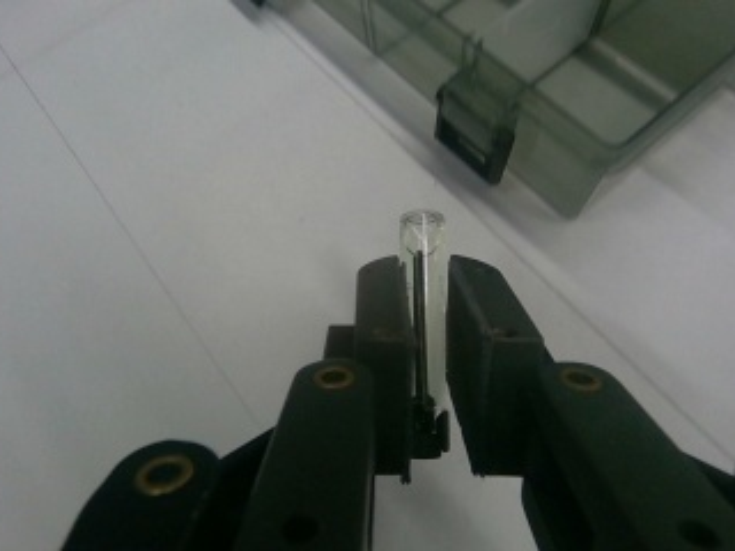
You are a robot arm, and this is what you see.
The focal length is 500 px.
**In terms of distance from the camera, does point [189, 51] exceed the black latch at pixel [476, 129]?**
yep

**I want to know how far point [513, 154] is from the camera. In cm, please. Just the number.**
14.7

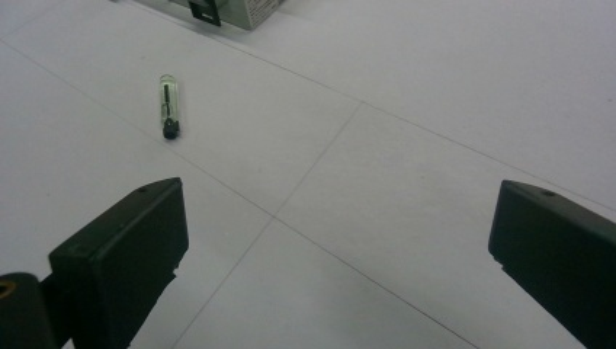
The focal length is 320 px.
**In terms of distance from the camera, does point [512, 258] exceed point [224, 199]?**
nope

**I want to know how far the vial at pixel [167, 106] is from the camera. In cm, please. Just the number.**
20.5

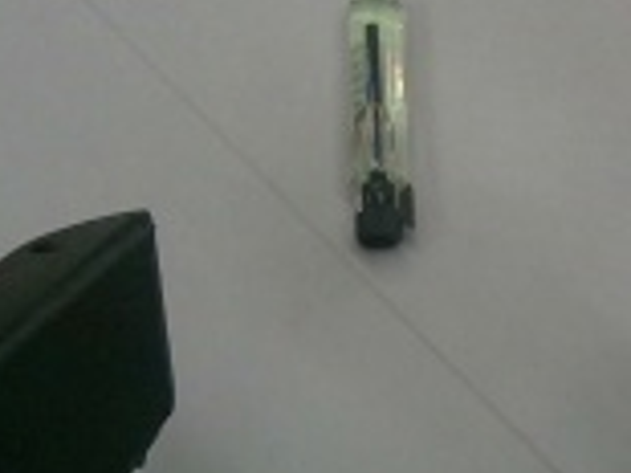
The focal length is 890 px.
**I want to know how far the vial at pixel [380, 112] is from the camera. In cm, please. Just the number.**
16.1

